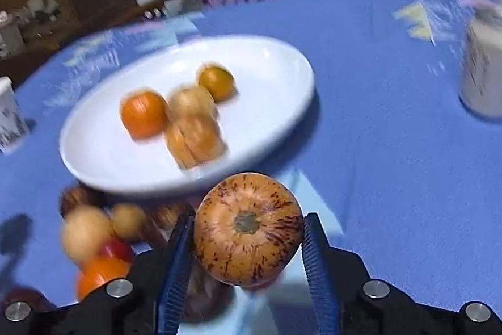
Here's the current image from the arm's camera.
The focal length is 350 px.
- farther of the orange speckled fruit and the drink can: The drink can.
- the orange speckled fruit grip opening: 3.6 cm.
- sensor-to-white oval plate distance: 36.5 cm.
